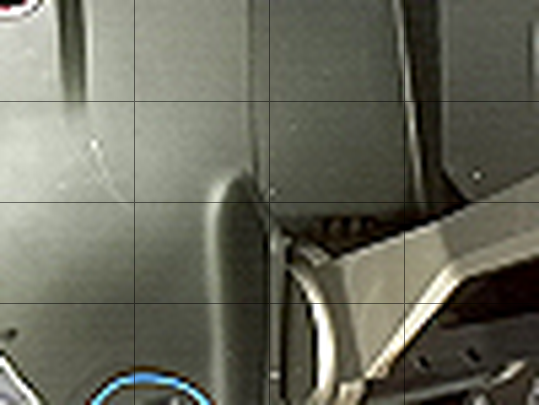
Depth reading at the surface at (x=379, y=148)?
46 centimeters.
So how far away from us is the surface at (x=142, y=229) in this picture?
33 centimeters.
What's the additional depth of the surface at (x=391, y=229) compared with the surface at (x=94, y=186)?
14 centimeters.
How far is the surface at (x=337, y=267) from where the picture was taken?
31 centimeters.
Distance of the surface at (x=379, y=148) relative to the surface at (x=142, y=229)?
24 centimeters.
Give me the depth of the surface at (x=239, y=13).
37 centimeters.
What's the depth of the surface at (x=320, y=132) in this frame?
44 centimeters.
